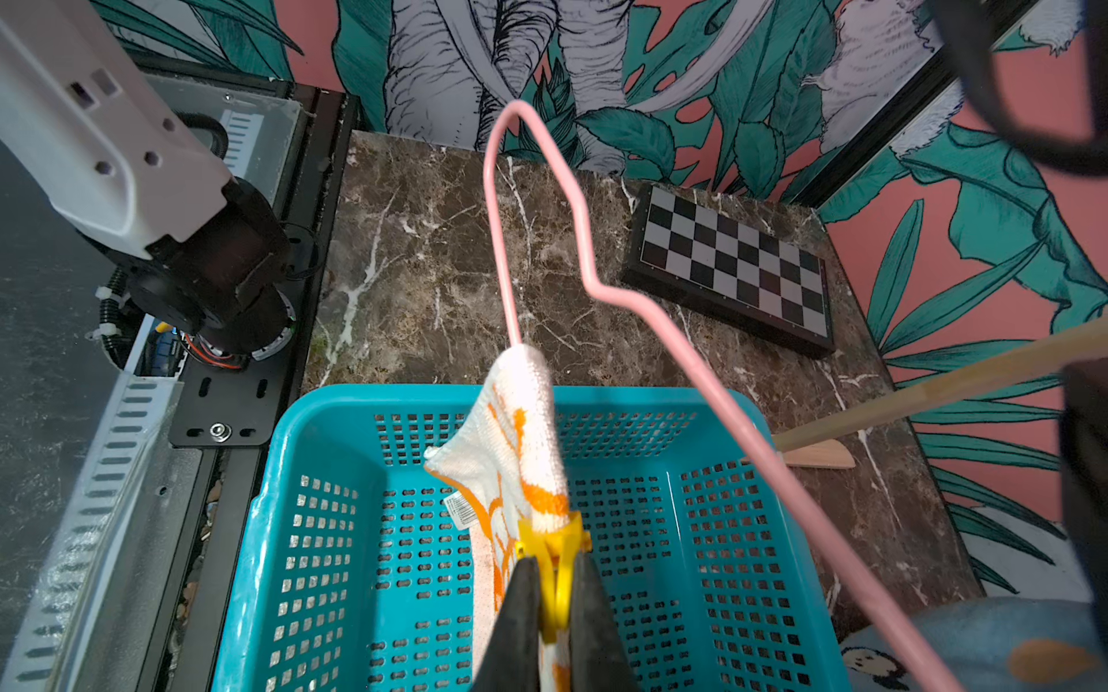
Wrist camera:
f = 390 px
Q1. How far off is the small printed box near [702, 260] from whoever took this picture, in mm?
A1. 478 mm

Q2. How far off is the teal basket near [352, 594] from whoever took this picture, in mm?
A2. 274 mm

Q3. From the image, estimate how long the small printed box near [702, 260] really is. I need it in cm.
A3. 27.5 cm

